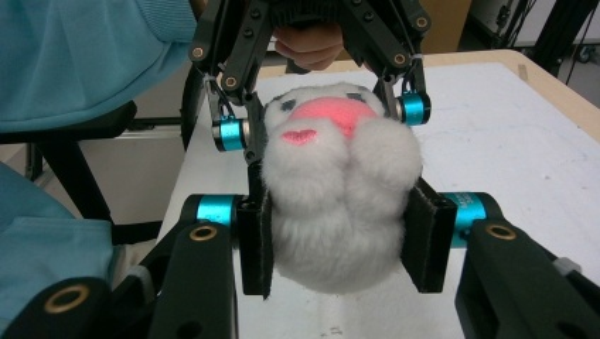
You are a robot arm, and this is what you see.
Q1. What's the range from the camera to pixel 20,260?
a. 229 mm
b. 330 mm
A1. b

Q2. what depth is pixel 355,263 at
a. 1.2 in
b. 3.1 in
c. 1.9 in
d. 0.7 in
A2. b

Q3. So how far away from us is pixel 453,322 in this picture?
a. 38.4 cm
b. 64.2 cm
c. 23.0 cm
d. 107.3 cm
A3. c

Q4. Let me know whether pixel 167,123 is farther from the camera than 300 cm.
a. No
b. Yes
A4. a

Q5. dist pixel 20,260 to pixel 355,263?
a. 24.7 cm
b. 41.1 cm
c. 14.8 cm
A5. b

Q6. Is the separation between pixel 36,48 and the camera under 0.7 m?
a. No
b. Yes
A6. b

